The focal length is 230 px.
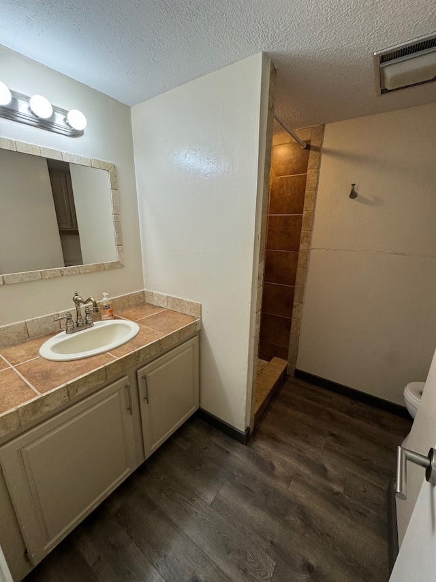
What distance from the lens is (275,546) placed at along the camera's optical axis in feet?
3.59

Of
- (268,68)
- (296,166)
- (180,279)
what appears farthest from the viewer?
(296,166)

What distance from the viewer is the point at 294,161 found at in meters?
2.03

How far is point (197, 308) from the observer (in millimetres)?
1620

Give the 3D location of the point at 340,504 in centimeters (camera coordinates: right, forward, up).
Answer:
(68, 127, -118)

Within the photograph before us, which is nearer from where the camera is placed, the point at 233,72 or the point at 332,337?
the point at 233,72

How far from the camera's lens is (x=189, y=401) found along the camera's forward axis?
5.50 feet

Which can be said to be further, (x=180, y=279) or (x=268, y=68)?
(x=180, y=279)

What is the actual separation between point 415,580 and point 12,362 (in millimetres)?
1574

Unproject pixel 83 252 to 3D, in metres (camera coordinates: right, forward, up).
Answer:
(-0.88, 1.50, 0.26)

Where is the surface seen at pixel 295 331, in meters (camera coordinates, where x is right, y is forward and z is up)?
(0.76, 2.24, -0.40)

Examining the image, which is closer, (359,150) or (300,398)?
(359,150)

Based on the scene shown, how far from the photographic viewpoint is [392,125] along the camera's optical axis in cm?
157

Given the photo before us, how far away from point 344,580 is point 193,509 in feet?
2.40

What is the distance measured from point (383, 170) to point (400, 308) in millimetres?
1017

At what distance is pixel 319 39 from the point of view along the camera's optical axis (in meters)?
0.99

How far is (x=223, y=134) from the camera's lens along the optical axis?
1254 millimetres

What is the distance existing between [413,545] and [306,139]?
2322 millimetres

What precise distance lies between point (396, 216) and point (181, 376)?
1.91 meters

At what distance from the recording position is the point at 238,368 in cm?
152

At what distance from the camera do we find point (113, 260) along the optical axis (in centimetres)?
167

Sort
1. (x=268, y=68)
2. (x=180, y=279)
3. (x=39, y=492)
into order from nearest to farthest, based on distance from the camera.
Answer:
(x=39, y=492), (x=268, y=68), (x=180, y=279)

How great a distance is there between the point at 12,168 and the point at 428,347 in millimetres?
2869
